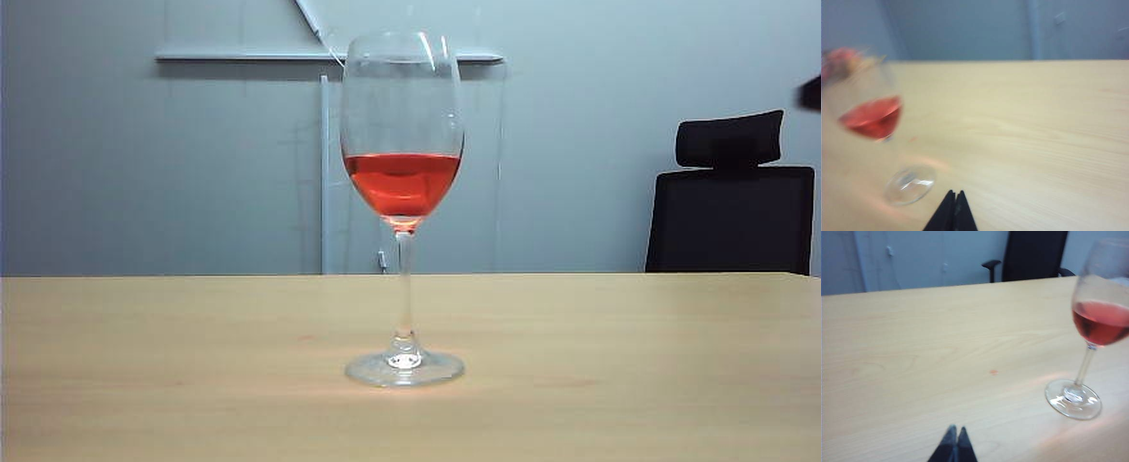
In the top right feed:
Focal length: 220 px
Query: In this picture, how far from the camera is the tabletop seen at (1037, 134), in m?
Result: 0.373 m
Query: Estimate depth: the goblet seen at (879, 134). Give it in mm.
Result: 252 mm
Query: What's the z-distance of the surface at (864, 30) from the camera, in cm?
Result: 220.8 cm
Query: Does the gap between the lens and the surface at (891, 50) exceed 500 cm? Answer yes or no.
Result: No
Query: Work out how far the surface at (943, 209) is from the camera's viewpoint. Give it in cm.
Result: 8.8 cm
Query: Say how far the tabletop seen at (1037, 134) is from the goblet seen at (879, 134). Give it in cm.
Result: 24.6 cm
